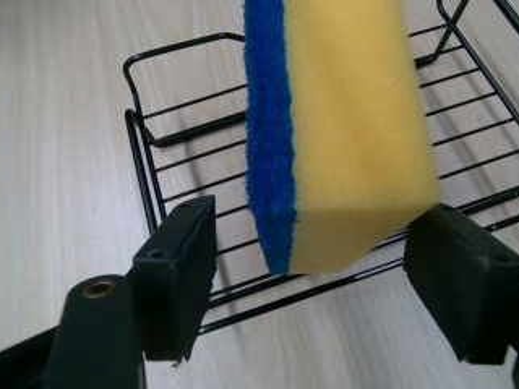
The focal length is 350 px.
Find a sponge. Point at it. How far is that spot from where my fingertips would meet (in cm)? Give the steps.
Where the fingertips would meet: at (304, 214), depth ≈ 11.2 cm
Sponge: at (343, 183), depth ≈ 6.3 cm
Ahead = object depth - fingertip depth = 6.3 - 11.2 = -4.9 cm
Right of the fingertips ≈ 0.3 cm
Down from the fingertips ≈ -0.8 cm
Straight-line distance = √(ahead² + right² + down²) = √((-4.9)² + 0.3² + (-0.8)²) = 5.0 cm
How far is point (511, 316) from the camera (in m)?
0.068
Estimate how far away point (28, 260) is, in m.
0.208
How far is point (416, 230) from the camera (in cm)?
9.4
